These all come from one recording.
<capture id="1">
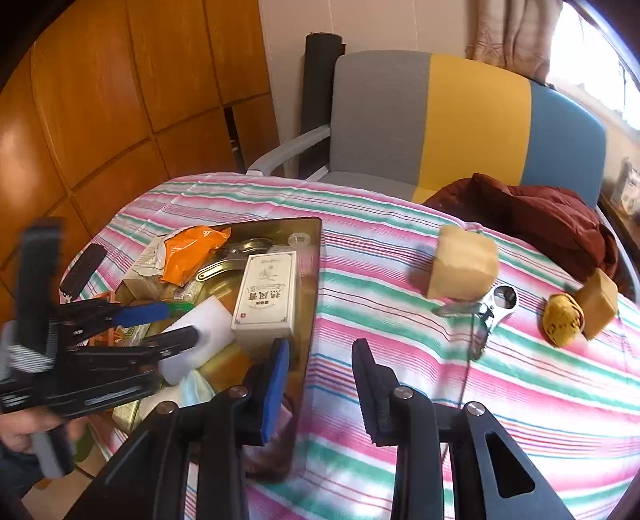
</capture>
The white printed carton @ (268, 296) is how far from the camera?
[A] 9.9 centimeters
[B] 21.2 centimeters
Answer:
B
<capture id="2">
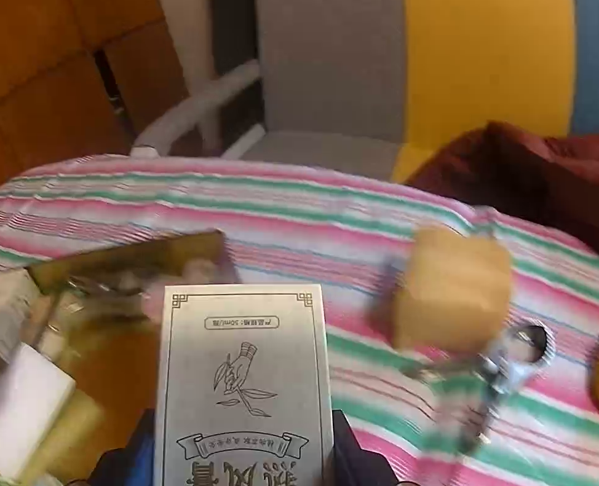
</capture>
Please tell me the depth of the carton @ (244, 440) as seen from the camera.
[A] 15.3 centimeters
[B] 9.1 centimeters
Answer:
B
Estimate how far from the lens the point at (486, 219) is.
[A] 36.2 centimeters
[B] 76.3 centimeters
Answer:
A
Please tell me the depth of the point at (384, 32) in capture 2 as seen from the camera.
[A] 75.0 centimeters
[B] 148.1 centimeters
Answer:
A
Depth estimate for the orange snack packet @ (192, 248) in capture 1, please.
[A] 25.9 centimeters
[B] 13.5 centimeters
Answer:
A
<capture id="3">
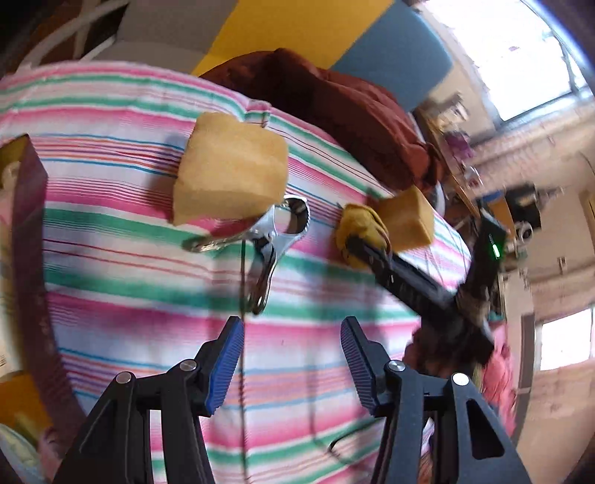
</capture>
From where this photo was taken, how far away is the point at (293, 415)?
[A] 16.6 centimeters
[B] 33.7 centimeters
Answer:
A
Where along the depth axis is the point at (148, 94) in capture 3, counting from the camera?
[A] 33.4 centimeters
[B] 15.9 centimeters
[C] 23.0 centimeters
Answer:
B
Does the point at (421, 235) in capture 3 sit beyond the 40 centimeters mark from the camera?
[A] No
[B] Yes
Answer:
A
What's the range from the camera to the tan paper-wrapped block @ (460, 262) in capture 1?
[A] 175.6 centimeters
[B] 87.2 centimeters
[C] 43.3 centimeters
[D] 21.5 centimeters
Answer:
D
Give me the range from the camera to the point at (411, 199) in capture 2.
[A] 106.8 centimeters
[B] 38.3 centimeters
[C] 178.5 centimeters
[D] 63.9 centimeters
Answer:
B
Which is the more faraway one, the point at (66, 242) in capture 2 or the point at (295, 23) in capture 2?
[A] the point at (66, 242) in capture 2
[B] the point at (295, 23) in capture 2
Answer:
B
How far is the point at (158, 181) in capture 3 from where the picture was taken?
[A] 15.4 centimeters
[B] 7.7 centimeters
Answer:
A
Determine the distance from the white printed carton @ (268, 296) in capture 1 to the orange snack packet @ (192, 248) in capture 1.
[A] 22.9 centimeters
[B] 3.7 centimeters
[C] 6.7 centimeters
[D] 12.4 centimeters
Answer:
D
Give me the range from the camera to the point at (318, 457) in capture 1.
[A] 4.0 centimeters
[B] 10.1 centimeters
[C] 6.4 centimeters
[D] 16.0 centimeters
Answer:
D
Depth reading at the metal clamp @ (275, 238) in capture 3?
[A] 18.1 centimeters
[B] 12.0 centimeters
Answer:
A
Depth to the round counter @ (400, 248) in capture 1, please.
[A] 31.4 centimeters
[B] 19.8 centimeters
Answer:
A
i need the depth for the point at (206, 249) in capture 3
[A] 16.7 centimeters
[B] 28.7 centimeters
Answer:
A
